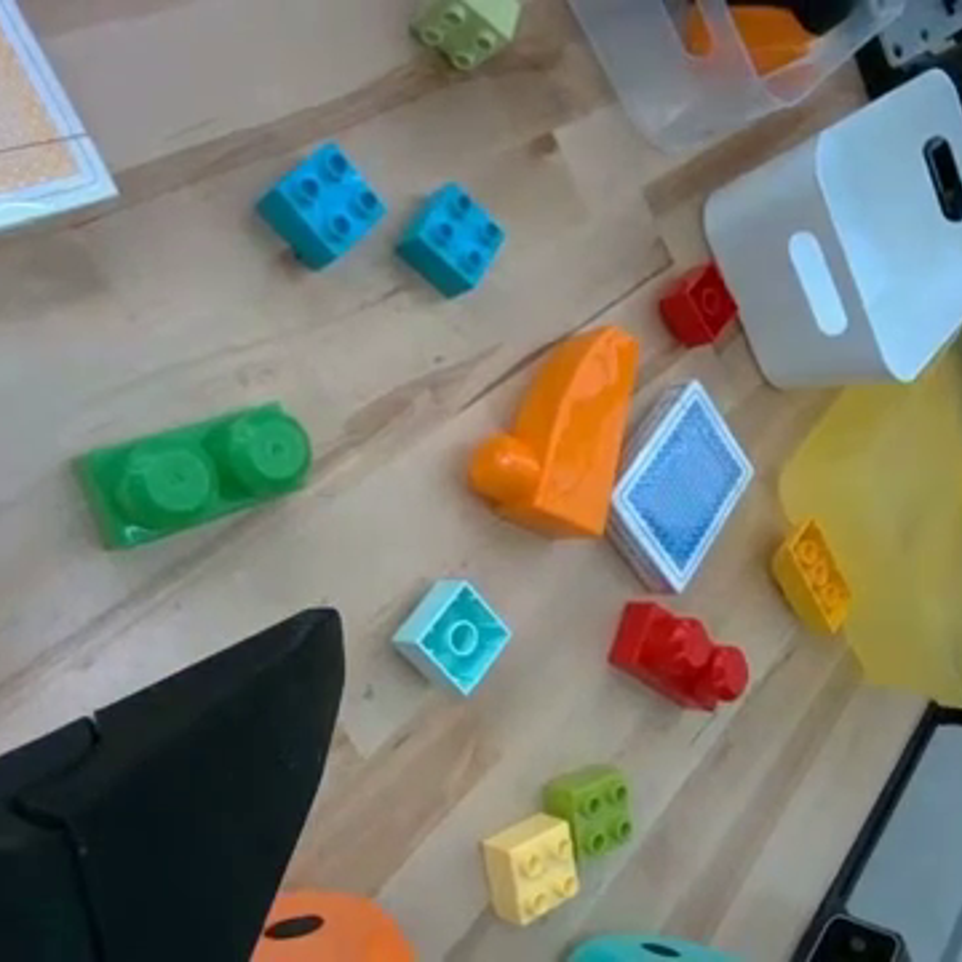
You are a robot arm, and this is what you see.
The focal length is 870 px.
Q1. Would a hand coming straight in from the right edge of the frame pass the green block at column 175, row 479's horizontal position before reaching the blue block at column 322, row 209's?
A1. no

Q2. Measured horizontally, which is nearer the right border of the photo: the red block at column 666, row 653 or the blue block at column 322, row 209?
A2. the red block

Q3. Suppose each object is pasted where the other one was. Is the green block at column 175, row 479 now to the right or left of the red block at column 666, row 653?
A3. right

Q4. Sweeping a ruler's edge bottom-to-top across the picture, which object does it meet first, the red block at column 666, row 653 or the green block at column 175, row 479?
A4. the red block

